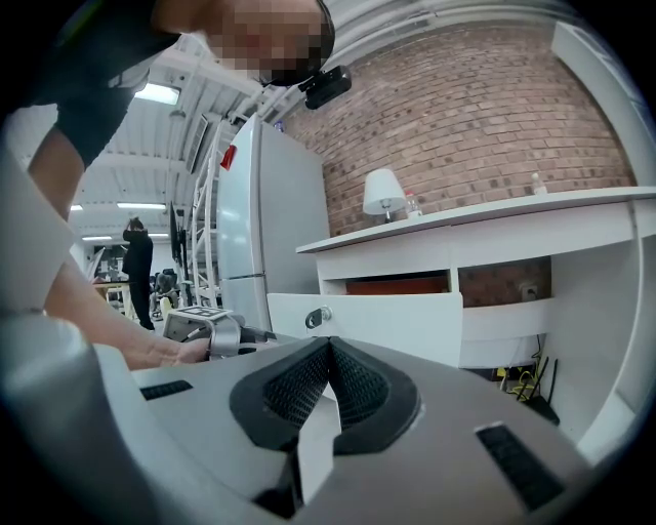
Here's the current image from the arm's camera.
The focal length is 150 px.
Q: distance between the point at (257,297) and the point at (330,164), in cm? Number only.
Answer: 101.0
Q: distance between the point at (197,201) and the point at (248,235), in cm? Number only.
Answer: 164.0
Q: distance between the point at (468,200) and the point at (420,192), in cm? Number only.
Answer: 24.2
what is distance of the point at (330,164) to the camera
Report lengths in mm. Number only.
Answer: 1028
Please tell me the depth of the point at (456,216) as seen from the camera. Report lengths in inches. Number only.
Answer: 7.3
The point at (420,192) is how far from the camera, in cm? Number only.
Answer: 69.7
